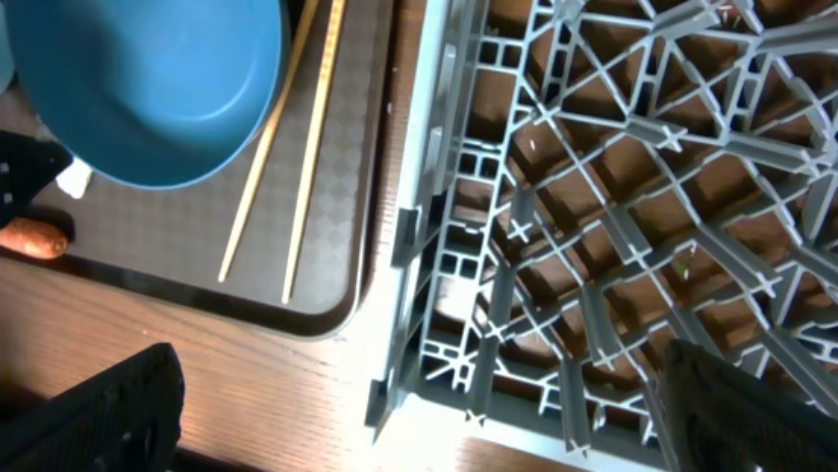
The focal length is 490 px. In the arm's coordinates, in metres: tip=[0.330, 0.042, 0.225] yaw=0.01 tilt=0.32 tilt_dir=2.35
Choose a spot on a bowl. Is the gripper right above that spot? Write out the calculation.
Bowl: at (149, 22)
Going straight down, the gripper lands at: (491, 189)
Error right in the image ≈ -0.246 m
Error up in the image ≈ 0.108 m
Image right, in the arm's axes = (cos(yaw), sin(yaw)) = (cos(0.01), sin(0.01)) = (1.000, 0.010)
Image up, in the arm's axes = (-sin(yaw), cos(yaw)) = (-0.010, 1.000)
Move = error right × image right + error up × image up = -0.246 × (1.000, 0.010) + 0.108 × (-0.010, 1.000) = (-0.247, 0.106) m
New position = tip + move = (0.330, 0.042) + (-0.247, 0.106) = (0.083, 0.148) m
Length of the move = √((-0.247)² + 0.106²) = 0.269 m
Lined up (within 0.02 m)? 0.269 ≥ 0.02, so no
